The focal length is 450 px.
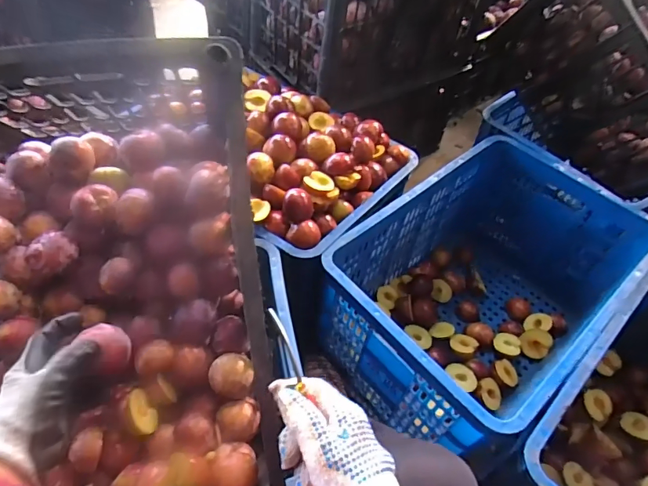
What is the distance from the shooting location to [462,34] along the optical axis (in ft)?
3.625

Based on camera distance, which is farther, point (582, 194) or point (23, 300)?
point (582, 194)

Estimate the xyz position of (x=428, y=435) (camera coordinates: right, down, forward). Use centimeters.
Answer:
(17.0, 31.7, 75.5)

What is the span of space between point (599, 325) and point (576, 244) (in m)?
0.328

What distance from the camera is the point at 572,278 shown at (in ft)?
3.301

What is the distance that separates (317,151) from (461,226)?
1.366ft

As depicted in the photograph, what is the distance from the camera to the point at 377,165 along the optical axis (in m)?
0.871

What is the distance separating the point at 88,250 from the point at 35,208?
8.3 cm

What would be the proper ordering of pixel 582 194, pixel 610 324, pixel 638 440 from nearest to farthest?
pixel 610 324 < pixel 638 440 < pixel 582 194

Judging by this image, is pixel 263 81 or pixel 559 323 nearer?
pixel 263 81

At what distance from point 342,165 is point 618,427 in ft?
2.236

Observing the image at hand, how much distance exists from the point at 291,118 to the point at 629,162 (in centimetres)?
68.4

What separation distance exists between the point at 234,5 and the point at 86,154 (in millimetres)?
764

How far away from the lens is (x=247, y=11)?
110.0 cm

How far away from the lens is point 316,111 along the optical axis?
0.878 meters

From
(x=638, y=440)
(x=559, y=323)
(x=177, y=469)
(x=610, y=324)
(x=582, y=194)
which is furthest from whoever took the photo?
(x=559, y=323)

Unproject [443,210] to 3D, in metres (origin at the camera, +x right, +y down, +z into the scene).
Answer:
(0.255, -0.070, 0.990)

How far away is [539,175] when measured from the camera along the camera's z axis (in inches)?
38.61

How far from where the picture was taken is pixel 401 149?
0.884 meters

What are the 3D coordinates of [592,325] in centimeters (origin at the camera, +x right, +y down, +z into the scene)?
(39.9, 12.3, 70.1)

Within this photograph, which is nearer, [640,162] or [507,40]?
[640,162]

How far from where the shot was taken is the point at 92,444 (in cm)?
46.6

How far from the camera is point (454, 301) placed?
1.062m
